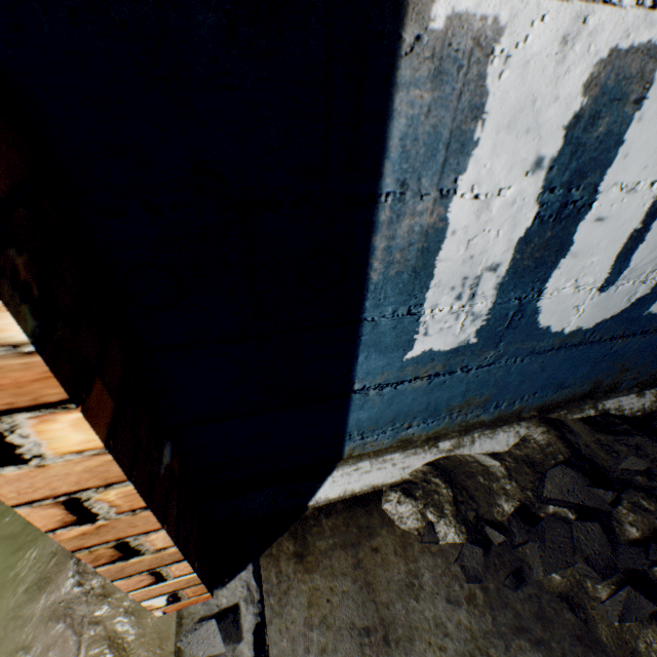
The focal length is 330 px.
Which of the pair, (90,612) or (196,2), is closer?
(196,2)

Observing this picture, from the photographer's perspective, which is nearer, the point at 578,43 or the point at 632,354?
the point at 578,43

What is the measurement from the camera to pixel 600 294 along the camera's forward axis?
116 centimetres

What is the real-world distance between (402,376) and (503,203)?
608mm

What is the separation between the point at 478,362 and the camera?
48.3 inches

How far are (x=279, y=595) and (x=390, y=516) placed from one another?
51 cm

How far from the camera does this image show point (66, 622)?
1076mm

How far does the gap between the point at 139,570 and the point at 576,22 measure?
152 cm

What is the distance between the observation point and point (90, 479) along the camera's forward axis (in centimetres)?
56

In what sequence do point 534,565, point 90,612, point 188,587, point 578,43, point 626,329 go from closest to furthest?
point 578,43 → point 188,587 → point 90,612 → point 534,565 → point 626,329

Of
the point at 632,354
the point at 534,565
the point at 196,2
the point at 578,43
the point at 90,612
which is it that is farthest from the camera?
the point at 632,354

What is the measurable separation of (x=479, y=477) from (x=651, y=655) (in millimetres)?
687

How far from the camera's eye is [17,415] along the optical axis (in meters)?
0.44

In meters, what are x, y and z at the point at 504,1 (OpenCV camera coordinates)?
(0.30, -0.55, 0.55)

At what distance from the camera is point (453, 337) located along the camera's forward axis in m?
1.09

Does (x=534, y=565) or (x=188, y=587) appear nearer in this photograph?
(x=188, y=587)

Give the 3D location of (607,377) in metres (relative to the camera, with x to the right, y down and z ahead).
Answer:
(1.38, 0.24, 1.63)

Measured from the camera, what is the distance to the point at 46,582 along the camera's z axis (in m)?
1.20

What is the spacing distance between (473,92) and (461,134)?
7 cm

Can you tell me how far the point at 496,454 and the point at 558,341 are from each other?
64 cm

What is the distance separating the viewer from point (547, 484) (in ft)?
4.61

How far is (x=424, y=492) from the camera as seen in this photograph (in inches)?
55.1

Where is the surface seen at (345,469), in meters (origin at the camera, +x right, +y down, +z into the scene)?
(0.07, 0.61, 1.42)
